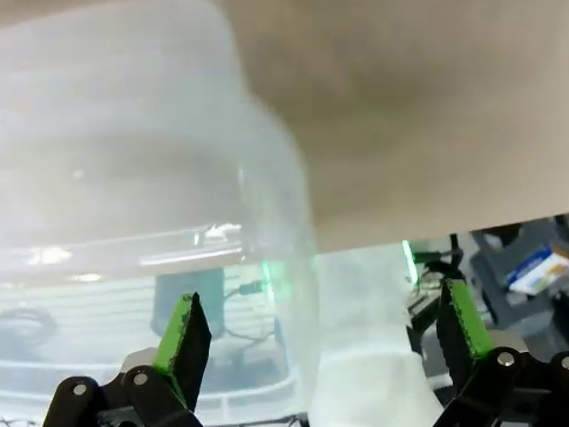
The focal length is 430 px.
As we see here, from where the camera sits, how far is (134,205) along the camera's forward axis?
0.706 feet

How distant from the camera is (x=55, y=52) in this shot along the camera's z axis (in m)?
0.145

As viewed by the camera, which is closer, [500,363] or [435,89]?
[500,363]

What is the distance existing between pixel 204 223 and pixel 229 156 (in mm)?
49

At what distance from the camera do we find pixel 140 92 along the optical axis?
165 millimetres

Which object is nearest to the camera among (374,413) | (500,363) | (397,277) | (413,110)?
(500,363)

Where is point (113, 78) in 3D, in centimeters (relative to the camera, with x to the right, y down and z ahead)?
(-7.0, -5.4, 15.8)

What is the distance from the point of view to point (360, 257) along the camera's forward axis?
0.368 metres

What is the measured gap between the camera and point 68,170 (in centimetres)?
19.2

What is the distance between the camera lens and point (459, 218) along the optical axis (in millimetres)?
251

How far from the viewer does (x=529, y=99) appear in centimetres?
18.4

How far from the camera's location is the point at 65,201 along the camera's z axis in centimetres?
20.7

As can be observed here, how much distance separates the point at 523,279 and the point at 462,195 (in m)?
1.207

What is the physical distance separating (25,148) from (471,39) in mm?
210

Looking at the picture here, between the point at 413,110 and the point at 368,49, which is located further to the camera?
the point at 413,110

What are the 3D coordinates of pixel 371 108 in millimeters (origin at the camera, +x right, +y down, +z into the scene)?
(38, -47, 183)

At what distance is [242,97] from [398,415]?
245mm

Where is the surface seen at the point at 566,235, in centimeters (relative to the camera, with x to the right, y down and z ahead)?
(94.8, 8.2, 121.8)

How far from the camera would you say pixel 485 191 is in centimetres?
23.3

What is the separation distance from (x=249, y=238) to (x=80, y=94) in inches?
4.89

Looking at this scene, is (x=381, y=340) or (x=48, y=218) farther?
(x=381, y=340)

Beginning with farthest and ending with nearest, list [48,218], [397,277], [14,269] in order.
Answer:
[397,277] → [14,269] → [48,218]

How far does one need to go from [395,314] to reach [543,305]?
5.679ft
